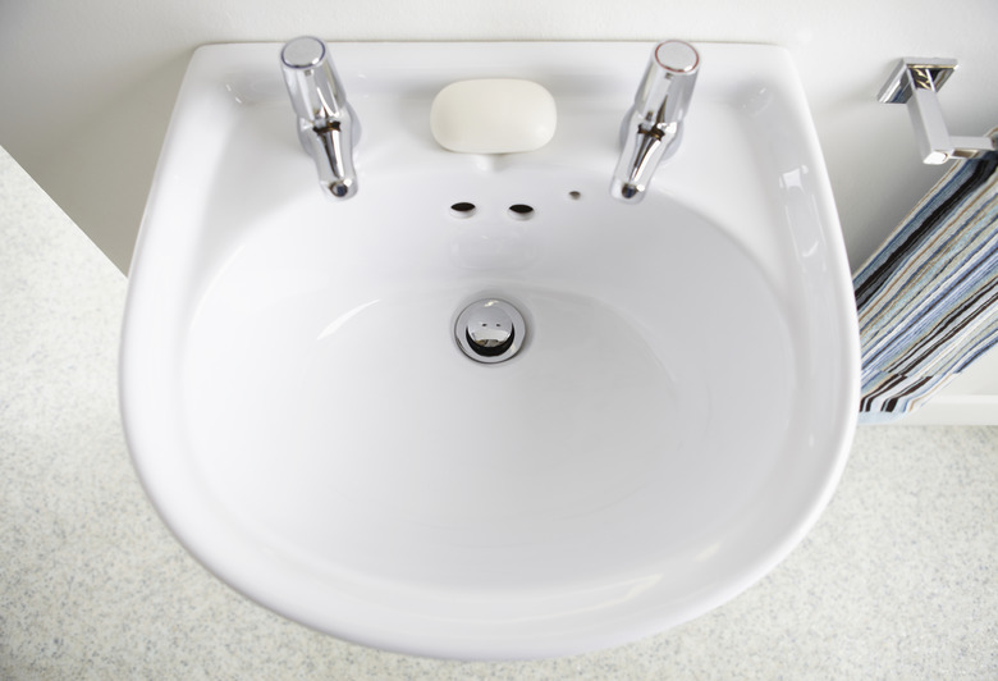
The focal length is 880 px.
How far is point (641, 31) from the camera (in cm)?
64.9
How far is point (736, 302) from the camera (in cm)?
62.1
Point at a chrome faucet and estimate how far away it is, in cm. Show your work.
Location: (321, 114)
Edges: (300, 37), (347, 197)
Size in the image = sqrt((347 - 300)^2 + (197 - 37)^2) = 167 px
Real size ≈ 11.0 cm
Depth = focal length * real size / size in the image = 880 * 11.0 / 167 = 58.0 cm
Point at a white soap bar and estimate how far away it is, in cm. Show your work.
Location: (493, 115)
Edges: (430, 118), (557, 114)
Size in the image = sqrt((557 - 430)^2 + (118 - 114)^2) = 127 px
Real size ≈ 8.8 cm
Depth = focal length * real size / size in the image = 880 * 8.8 / 127 = 61.0 cm
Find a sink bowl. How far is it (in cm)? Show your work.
Location: (536, 438)
Edges: (122, 351), (854, 351)
Size in the image = 854 - 122 = 732 px
Real size ≈ 52.0 cm
Depth = focal length * real size / size in the image = 880 * 52.0 / 732 = 62.5 cm
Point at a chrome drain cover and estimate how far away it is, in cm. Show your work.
Location: (490, 330)
Edges: (454, 330), (526, 330)
Size in the image = 526 - 454 = 72 px
Real size ≈ 5.7 cm
Depth = focal length * real size / size in the image = 880 * 5.7 / 72 = 69.7 cm
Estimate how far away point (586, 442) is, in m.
0.652
